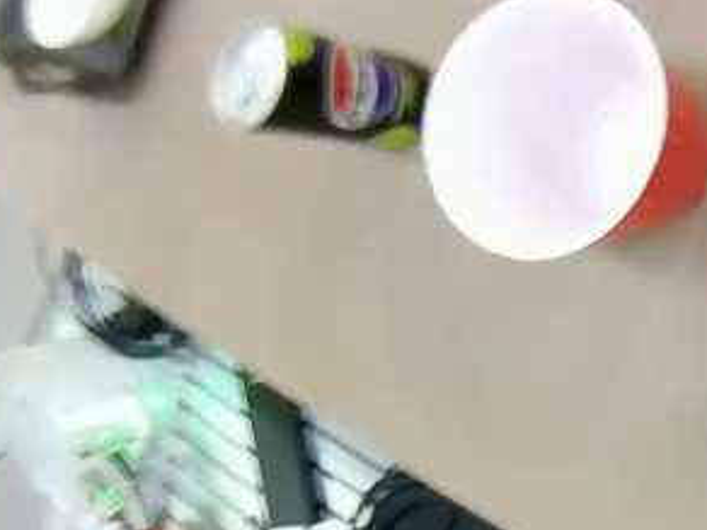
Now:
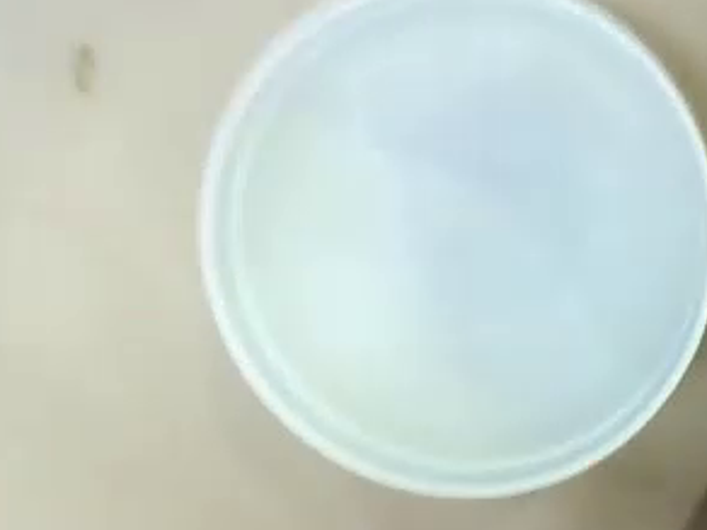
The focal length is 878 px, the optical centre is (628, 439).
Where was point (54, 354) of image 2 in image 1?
out of view
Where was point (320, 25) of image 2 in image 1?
out of view
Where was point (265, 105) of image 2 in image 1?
out of view
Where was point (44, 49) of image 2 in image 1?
out of view
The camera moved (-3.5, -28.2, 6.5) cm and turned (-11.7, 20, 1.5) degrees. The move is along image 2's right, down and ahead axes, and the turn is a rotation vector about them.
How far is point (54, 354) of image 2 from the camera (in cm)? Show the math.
Same point in image 1: out of view, so can't triangulate
Depth ≈ 24.5 cm
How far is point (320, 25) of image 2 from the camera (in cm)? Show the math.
Same point in image 1: out of view, so can't triangulate
Depth ≈ 15.9 cm
